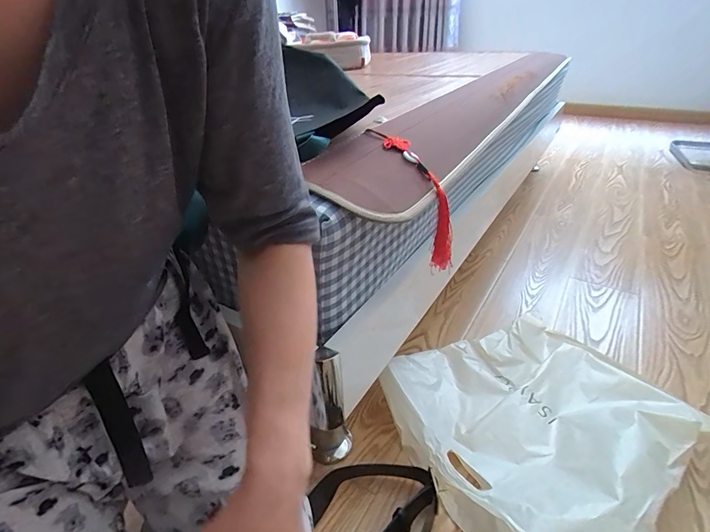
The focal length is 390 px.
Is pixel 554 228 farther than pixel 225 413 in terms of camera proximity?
Yes

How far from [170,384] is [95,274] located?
24.9cm

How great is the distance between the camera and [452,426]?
683 millimetres

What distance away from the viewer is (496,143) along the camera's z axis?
1.46m

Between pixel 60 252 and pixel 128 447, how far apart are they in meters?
0.26

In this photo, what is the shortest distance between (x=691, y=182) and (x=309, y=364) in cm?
221.5

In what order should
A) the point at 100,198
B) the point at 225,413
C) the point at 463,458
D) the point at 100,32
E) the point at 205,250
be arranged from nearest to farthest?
the point at 100,32, the point at 100,198, the point at 225,413, the point at 205,250, the point at 463,458

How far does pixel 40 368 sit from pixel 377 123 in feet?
1.84

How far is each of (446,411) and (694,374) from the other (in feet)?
1.94

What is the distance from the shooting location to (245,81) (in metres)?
0.26

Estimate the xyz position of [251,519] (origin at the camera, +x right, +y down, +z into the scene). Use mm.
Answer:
(-74, 183, 285)

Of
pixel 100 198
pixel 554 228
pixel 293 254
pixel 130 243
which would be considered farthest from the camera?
pixel 554 228

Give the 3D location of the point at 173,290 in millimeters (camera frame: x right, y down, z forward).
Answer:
(-221, 30, 482)

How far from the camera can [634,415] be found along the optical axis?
26.13 inches

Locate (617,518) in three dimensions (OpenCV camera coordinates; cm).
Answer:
(33.1, 31.9, 49.9)

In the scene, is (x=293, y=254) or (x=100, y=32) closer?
(x=100, y=32)

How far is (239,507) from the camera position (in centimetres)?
28.9

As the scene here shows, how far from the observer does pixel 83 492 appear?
381 mm

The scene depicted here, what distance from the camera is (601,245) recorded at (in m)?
1.32

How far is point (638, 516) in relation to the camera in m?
0.50

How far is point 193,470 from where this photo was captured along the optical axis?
0.44m

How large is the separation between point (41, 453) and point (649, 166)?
2651 mm
